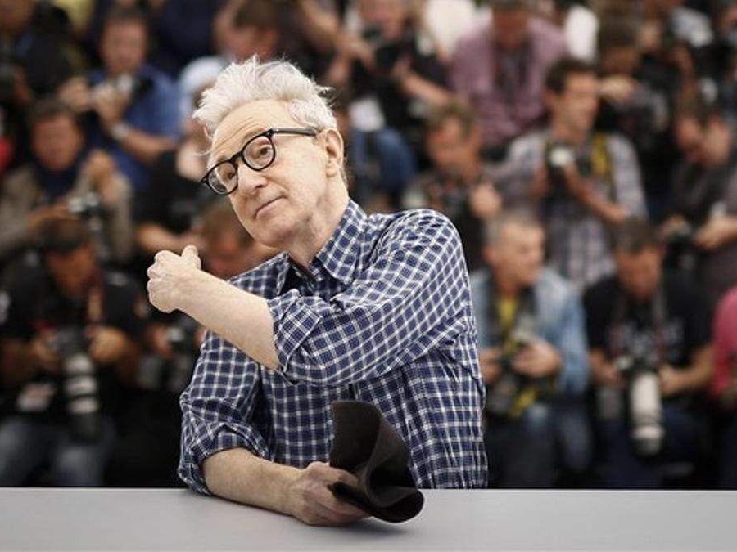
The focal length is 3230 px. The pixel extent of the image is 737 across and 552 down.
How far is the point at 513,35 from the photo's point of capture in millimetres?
11139

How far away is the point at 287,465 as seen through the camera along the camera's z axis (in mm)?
4317

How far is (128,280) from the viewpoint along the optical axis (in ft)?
33.4

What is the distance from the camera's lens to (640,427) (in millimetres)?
10020

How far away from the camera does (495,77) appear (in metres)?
11.0

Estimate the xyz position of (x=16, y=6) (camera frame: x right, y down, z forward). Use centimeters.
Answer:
(-124, -95, 1136)

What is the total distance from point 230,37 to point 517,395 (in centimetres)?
176

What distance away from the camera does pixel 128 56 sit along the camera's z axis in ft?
36.0

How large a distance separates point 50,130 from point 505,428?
191 cm

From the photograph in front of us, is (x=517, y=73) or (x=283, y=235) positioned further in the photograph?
(x=517, y=73)

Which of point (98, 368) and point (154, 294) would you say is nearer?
point (154, 294)

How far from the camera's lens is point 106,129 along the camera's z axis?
10863mm

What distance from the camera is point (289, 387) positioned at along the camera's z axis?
15.0 ft

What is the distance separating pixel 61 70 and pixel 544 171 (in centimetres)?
172

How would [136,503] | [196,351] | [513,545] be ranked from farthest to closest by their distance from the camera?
[196,351], [136,503], [513,545]

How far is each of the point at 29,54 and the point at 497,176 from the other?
5.65 feet

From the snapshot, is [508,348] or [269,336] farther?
[508,348]

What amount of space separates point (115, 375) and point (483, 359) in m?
1.16

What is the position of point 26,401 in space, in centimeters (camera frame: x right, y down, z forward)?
(-107, 39, 1008)

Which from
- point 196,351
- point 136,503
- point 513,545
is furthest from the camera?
point 196,351

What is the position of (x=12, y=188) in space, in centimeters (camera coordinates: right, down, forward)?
(-119, -29, 1077)

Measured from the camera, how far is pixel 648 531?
140 inches

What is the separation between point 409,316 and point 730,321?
20.0 ft
